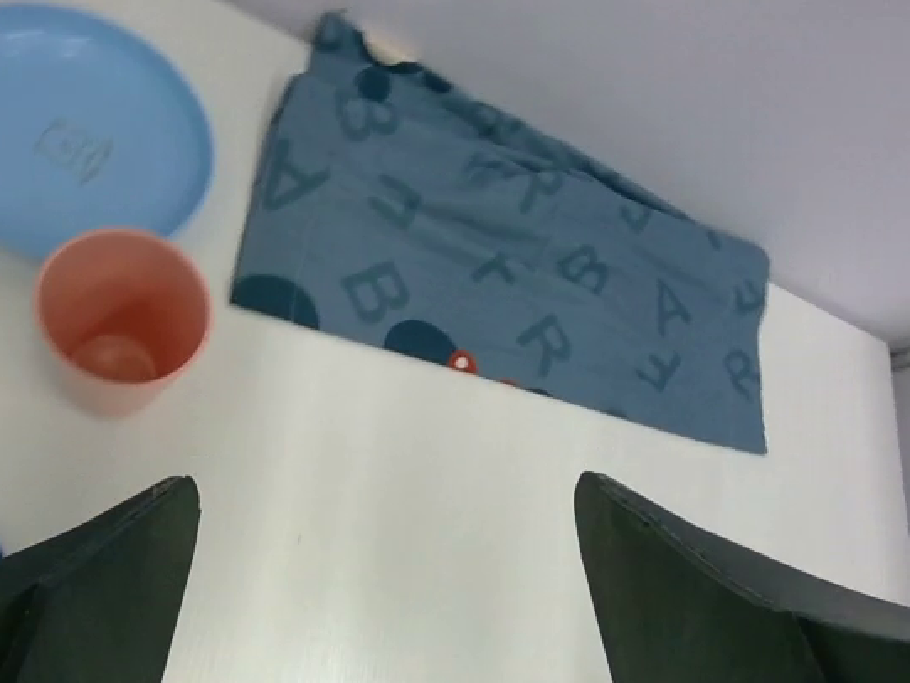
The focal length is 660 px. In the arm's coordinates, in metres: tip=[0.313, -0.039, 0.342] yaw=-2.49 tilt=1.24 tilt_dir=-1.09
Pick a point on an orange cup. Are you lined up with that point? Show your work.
Orange cup: pixel (123, 320)
Spot straight below the gripper: (171, 578)
Error right in the image: about -0.051 m
Error up in the image: about 0.162 m
Image right, in the arm's axes = (cos(yaw), sin(yaw)) = (cos(-2.49), sin(-2.49)) = (-0.795, -0.606)
Image up, in the arm's axes = (-sin(yaw), cos(yaw)) = (0.606, -0.795)
Move = error right * image right + error up * image up = -0.051 * (-0.795, -0.606) + 0.162 * (0.606, -0.795) = (0.139, -0.098) m
Goal = tip + move = (0.313, -0.039) + (0.139, -0.098) = (0.452, -0.137) m
Distance to move = sqrt(0.139^2 + (-0.098)^2) = 0.170 m
Lined up (within 0.02 m)? 0.170 >= 0.02, so no
